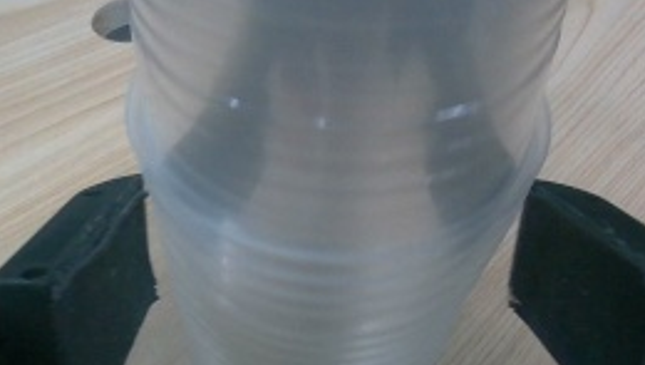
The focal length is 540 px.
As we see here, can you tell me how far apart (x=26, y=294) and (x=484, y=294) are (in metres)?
0.158

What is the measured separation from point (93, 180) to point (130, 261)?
14.0 centimetres

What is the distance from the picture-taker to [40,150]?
0.222 m

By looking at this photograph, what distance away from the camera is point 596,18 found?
321mm

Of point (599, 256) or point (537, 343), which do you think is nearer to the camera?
point (599, 256)

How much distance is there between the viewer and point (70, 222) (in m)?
0.080

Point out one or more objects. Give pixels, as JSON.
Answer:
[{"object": "cups", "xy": [328, 309]}]

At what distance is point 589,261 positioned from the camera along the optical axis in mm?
85

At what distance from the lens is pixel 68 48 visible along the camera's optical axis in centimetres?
27.3

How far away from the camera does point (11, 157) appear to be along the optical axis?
0.218 metres

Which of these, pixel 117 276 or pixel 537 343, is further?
pixel 537 343

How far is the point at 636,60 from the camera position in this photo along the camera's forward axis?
293 mm

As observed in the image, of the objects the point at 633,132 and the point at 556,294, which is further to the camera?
the point at 633,132

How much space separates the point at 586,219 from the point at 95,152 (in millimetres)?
195

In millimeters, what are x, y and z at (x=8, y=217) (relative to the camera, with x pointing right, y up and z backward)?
(-120, -13, -197)

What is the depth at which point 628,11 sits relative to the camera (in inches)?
12.96

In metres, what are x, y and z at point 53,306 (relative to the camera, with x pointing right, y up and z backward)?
(-0.033, -0.015, -0.063)

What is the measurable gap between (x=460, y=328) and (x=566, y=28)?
208 millimetres
